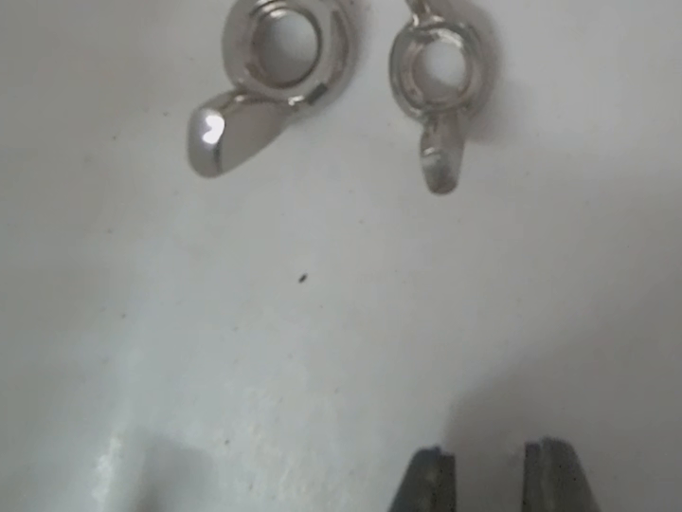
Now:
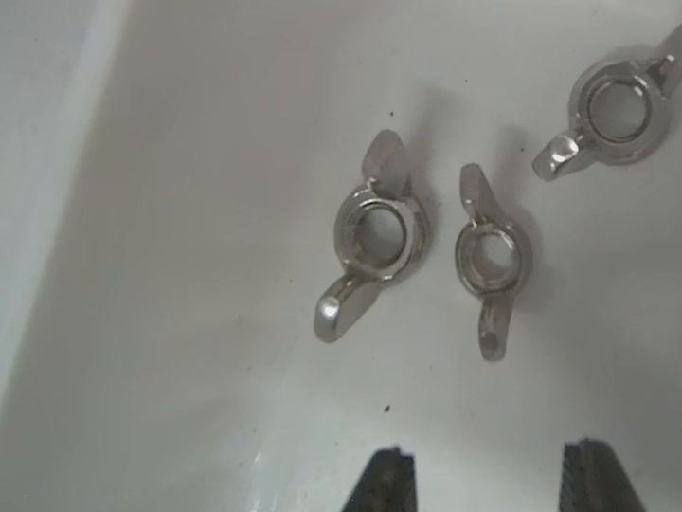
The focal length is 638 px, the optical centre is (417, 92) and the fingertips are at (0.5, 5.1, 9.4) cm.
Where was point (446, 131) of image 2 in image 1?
out of view
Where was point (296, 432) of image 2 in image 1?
[180, 316]
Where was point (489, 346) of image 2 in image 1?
[435, 178]
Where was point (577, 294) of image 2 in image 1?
[554, 111]
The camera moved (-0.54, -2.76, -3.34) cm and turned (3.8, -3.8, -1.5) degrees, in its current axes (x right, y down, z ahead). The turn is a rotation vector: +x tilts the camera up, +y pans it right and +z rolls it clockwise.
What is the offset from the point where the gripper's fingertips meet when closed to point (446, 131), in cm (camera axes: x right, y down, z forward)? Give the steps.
Same point in image 1: out of view, so can't triangulate
Estimated depth ≈ 13.2 cm
Right of the camera = (x - centre x) * depth / focal length = (446 - 417) * 13.2 / 638 = 0.6 cm
Down from the camera = (y - centre y) * depth / focal length = (131 - 92) * 13.2 / 638 = 0.8 cm
From the fingertips = (right, down, depth) - fingertips = (0.6, 0.8, 13.2) - (0.5, 5.1, 9.4) = (0.1, -4.3, 3.8) cm
Between the fingers? no
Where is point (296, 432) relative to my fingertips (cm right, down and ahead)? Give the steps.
Same point in image 1: (180, 316)
Lens distortion: small
With the camera's turn undone = (180, 316) rotated by (-3.8, 3.8, 1.5) degrees = (215, 353)
Disparity in x = 215 - 296 = -81 px
Pixels from centre = 215 - 417 = -202 px
Depth = (focal length * move right - pixels from centre * move ahead) / disparity = (638 * (-0.54) - (-202) * (-3.34)) / (-81) = (-344.52 - 674.68) / (-81) = -1019.2 / (-81) = 12.6 cm
Right of the camera ≈ -2.4 cm
Down from the camera ≈ 6.3 cm
From the fingertips = (right, down, depth) - fingertips = (-2.4, 6.3, 12.6) - (0.5, 5.1, 9.4) = (-2.9, 1.2, 3.2) cm
Between the fingers? no
